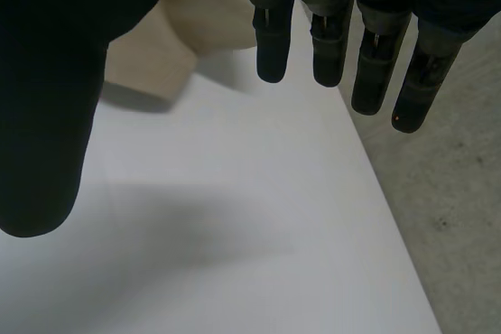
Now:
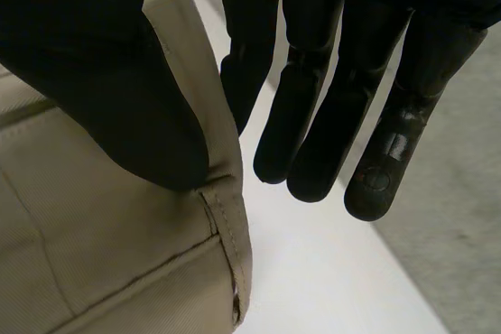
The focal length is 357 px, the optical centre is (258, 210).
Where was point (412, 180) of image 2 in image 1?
[478, 267]
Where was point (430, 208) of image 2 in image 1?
[489, 299]
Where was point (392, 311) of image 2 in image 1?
out of view
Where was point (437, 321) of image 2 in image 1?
out of view
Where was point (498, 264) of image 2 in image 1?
out of view
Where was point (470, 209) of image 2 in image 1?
out of view
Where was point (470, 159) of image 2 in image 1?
out of view
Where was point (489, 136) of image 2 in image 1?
out of view
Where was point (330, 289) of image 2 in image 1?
out of view
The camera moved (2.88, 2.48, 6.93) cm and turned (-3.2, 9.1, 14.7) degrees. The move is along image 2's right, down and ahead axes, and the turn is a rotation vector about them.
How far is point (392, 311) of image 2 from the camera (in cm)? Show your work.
Same point in image 1: out of view, so can't triangulate
Depth by eye ≈ 52.1 cm
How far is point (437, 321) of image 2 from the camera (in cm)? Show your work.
Same point in image 1: out of view, so can't triangulate
Depth by eye ≈ 58.8 cm
